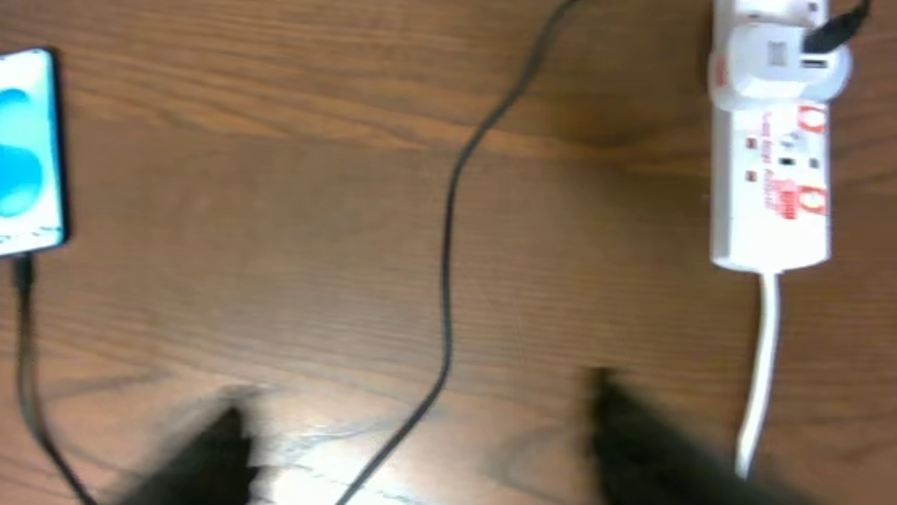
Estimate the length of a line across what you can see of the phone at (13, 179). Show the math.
Actual size ≈ 15.4 cm
Endpoints: (5, 55), (18, 252)
Size in pixels = √((18 − 5)² + (252 − 55)²) = 197 px
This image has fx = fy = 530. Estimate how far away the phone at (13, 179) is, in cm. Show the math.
Distance from the camera = focal length × actual size / size in pixels = 530 × 15.4 / 197 = 41.4 cm
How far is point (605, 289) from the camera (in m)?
0.358
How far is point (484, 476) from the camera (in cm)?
34.8
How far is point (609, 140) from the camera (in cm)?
37.1
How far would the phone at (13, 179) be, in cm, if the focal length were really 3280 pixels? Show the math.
Distance from the camera = focal length × actual size / size in pixels = 3280 × 15.4 / 197 = 256.4 cm
